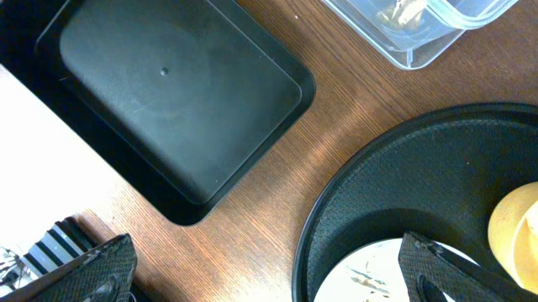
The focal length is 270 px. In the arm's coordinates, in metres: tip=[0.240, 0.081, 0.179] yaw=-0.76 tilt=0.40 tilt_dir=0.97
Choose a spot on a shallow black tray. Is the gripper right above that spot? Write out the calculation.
Shallow black tray: at (424, 183)
Going straight down, the gripper lands at: (280, 172)
Error right in the image ≈ 0.145 m
Error up in the image ≈ -0.009 m
Image right, in the arm's axes = (cos(yaw), sin(yaw)) = (cos(-0.76), sin(-0.76)) = (0.725, -0.689)
Image up, in the arm's axes = (-sin(yaw), cos(yaw)) = (0.689, 0.725)
Move = error right × image right + error up × image up = 0.145 × (0.725, -0.689) + (-0.009) × (0.689, 0.725) = (0.099, -0.106) m
New position = tip + move = (0.240, 0.081) + (0.099, -0.106) = (0.339, -0.025) m
Distance to move = √(0.099² + (-0.106)²) = 0.145 m
Lined up (within 0.02 m)? 0.145 ≥ 0.02, so no
